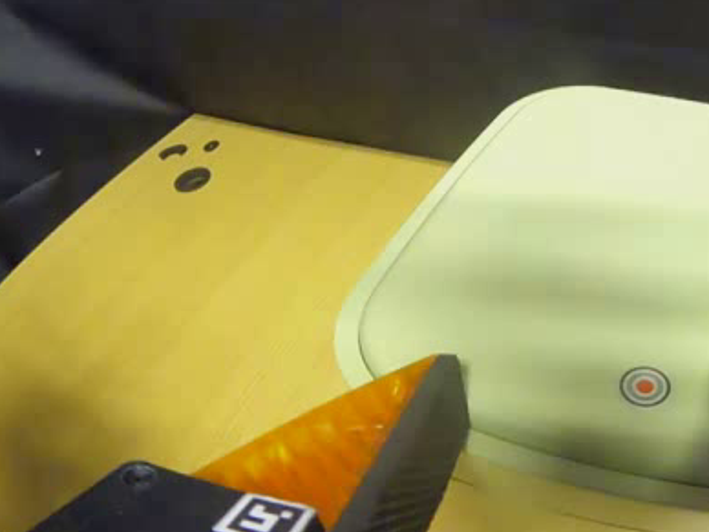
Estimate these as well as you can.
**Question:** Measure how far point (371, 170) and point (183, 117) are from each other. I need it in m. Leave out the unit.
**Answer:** 0.370

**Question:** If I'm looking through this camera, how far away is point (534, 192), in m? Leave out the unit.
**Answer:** 0.217

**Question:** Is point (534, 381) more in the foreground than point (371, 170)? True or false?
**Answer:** true

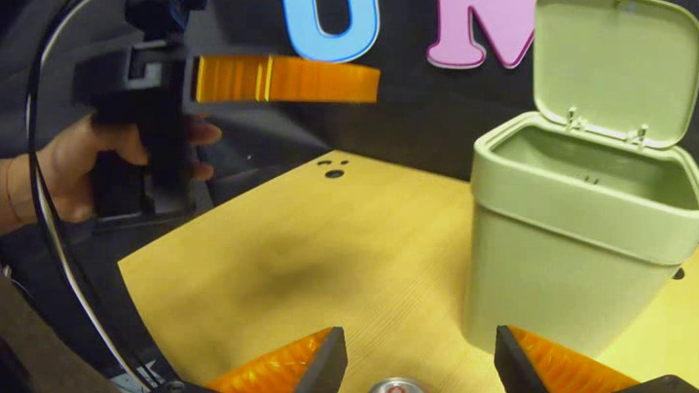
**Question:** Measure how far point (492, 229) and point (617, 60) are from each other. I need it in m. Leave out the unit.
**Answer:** 0.255

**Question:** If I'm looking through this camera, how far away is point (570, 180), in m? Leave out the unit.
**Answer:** 0.169

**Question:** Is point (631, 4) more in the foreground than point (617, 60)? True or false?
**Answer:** true

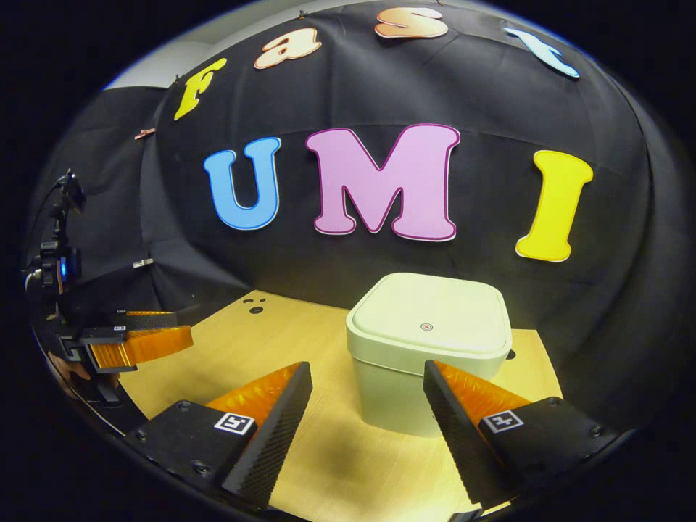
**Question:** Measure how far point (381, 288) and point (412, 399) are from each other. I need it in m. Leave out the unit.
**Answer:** 0.190

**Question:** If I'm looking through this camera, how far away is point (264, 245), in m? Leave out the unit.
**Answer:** 0.711

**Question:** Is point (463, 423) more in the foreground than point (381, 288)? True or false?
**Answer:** true

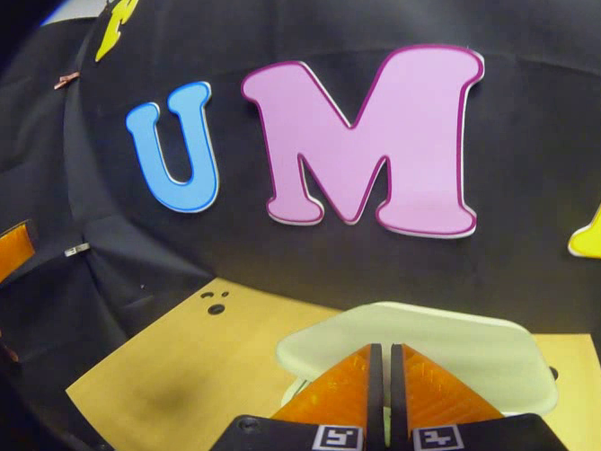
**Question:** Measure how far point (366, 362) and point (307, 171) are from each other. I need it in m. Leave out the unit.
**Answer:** 0.355

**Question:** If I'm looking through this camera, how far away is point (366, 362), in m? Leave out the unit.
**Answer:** 0.118

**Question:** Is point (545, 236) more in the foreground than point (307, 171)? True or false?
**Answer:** true

